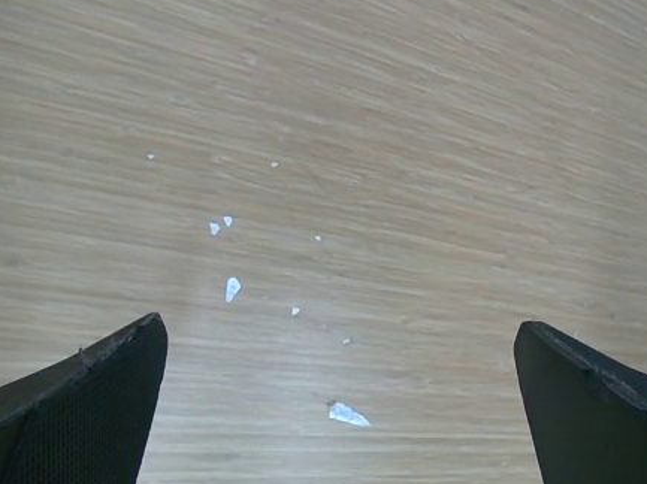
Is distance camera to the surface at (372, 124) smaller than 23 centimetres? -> No.
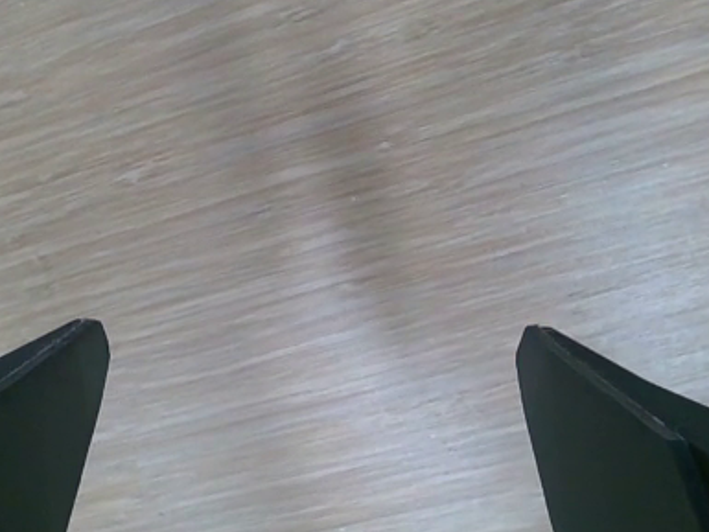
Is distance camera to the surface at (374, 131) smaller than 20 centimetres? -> No.
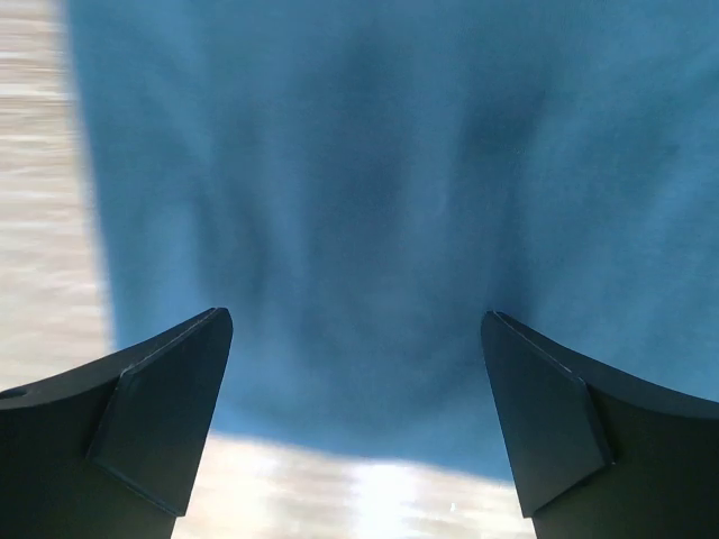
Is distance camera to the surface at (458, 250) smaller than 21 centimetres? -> Yes.
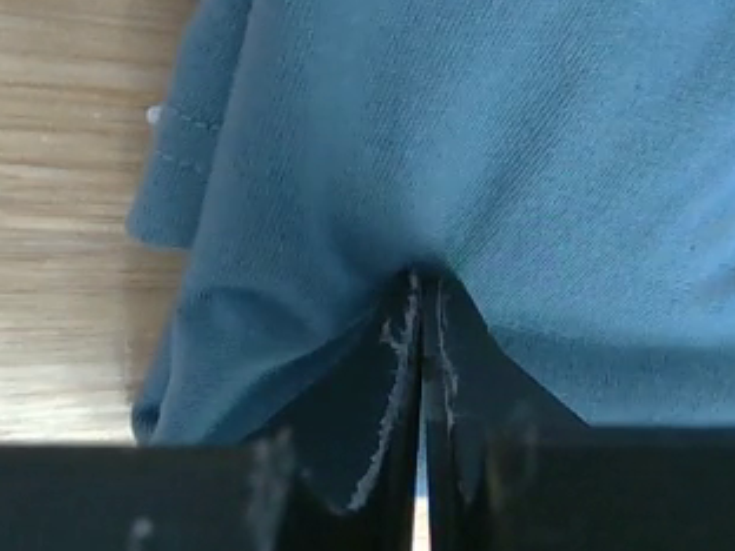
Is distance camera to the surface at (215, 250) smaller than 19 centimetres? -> Yes.
